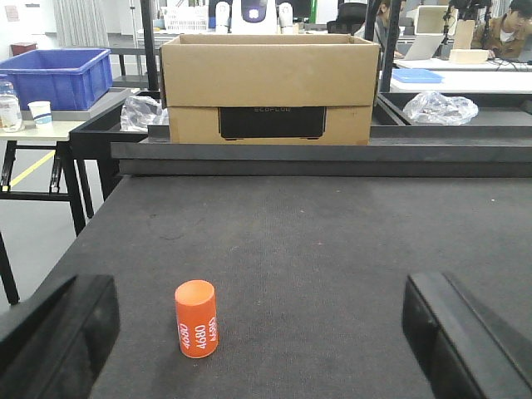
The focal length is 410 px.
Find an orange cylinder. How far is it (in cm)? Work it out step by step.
Position in the image: (194, 294)
Endpoints: (193, 280), (199, 358)
Apparent span = √((199 − 193)² + (358 − 280)²) = 78 px
Actual span ≈ 9.1 cm
Distance from the camera = focal length × actual span ÷ apparent span = 410 × 9.1 ÷ 78 = 47.8 cm
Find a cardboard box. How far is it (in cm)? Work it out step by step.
Position in the image: (279, 89)
Endpoints: (165, 89), (375, 89)
Apparent span = 375 − 165 = 210 px
Actual span ≈ 46.3 cm
Distance from the camera = focal length × actual span ÷ apparent span = 410 × 46.3 ÷ 210 = 90.4 cm
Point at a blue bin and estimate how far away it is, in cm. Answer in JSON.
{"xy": [69, 78], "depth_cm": 148.5}
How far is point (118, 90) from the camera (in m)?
1.917
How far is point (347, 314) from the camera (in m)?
0.551
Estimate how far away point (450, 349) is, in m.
0.080
